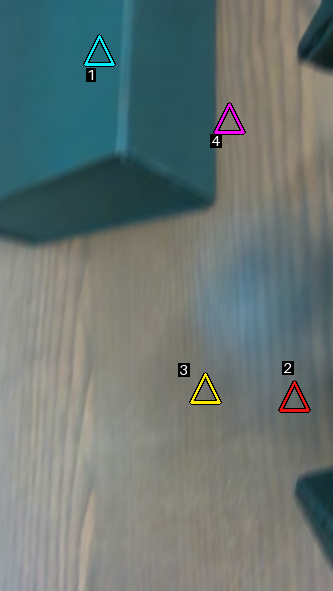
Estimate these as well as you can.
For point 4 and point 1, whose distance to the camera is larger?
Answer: Point 4.
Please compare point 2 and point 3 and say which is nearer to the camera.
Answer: Point 2.
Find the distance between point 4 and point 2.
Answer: Approx. 166 mm.
